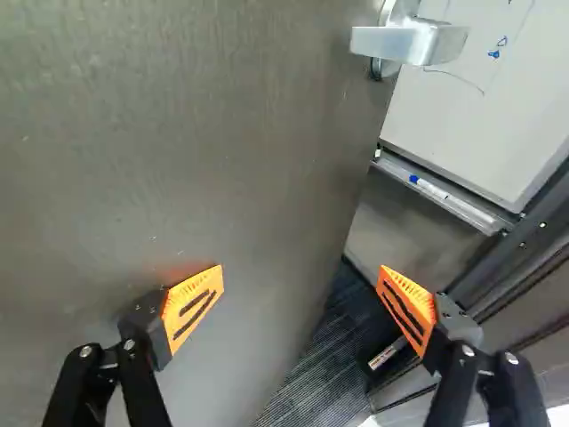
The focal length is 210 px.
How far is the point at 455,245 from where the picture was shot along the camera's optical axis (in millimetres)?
774

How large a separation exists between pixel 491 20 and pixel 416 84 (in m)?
0.19

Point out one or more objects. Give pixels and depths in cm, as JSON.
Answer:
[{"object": "marker", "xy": [430, 186], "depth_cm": 62.4}]

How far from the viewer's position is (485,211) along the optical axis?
20.94 inches

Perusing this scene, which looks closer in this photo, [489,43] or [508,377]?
[508,377]

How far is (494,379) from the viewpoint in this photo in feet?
0.32

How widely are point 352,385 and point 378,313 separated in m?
0.35

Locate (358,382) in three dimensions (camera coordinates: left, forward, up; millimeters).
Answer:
(-269, 855, -652)

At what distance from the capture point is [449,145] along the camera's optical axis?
565 mm

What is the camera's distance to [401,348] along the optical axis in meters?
0.83

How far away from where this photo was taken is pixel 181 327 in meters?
0.13

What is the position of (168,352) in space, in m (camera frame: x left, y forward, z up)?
(0.070, 0.119, -0.074)

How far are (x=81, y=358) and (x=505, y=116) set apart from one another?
73.0cm

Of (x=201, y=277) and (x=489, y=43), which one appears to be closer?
(x=201, y=277)

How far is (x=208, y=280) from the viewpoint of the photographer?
0.537 ft

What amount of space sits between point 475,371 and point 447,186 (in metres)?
0.64

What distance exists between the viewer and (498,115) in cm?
45.8

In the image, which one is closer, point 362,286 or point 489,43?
point 489,43
